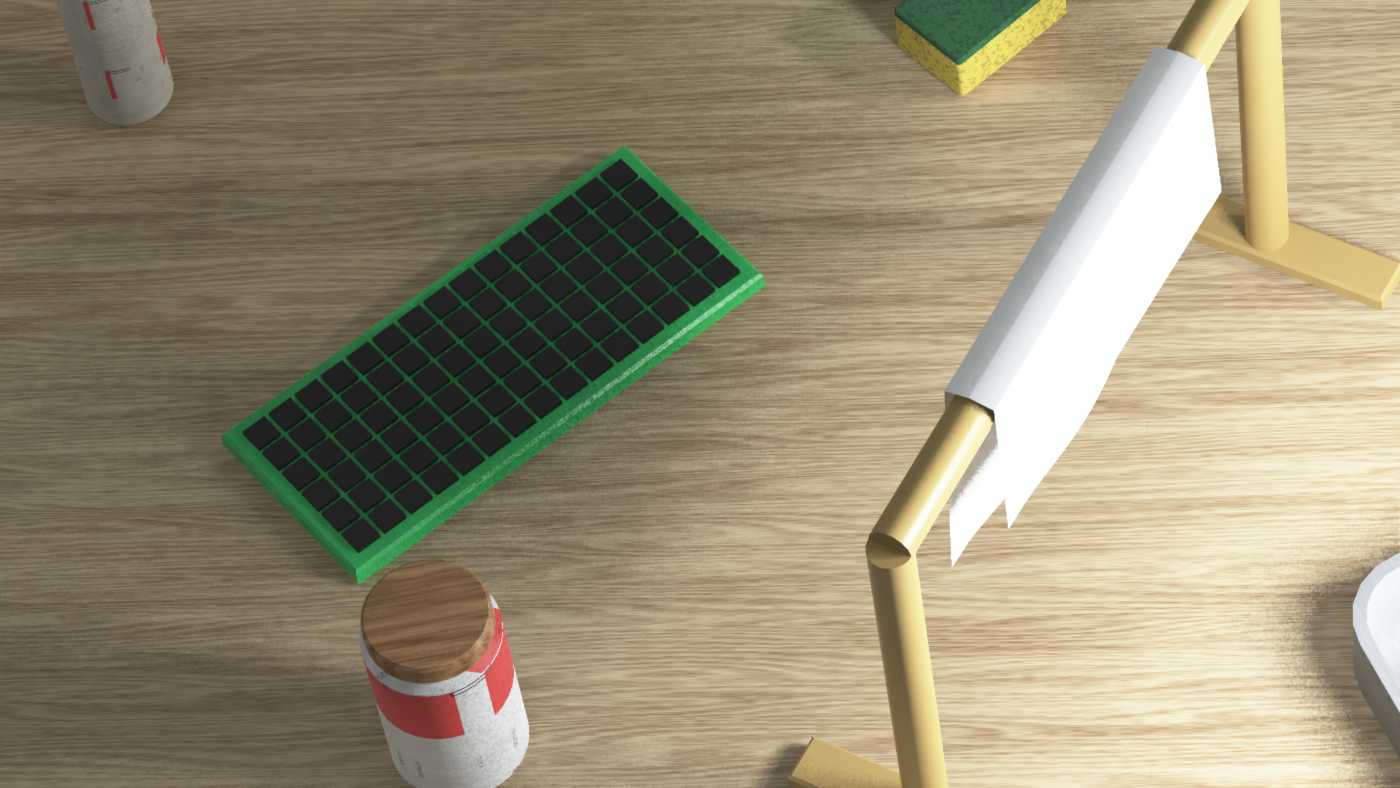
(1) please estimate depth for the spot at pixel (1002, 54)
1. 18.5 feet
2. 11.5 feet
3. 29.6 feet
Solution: 2
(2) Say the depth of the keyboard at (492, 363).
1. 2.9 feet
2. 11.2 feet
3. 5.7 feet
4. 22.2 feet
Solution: 2
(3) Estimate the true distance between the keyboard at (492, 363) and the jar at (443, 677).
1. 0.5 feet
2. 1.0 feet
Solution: 2
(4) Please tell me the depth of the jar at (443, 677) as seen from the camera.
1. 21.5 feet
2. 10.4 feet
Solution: 2
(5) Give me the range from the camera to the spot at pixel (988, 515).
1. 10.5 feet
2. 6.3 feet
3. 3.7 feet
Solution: 1
